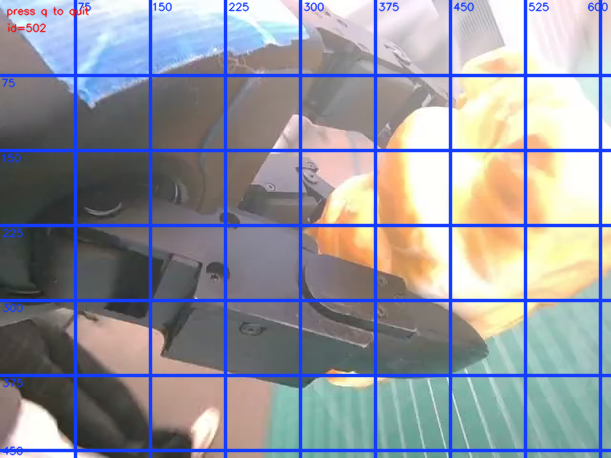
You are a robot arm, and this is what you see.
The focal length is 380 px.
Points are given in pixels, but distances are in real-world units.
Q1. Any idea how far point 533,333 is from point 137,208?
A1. 6.9 inches

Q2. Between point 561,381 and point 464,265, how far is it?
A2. 4.0 inches

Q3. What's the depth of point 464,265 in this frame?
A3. 3.5 inches

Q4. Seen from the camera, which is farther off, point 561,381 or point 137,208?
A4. point 561,381

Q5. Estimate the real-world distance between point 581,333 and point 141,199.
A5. 7.0 inches

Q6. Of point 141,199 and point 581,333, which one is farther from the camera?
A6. point 581,333

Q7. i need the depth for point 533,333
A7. 6.6 inches

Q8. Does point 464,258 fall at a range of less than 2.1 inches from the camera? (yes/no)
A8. no

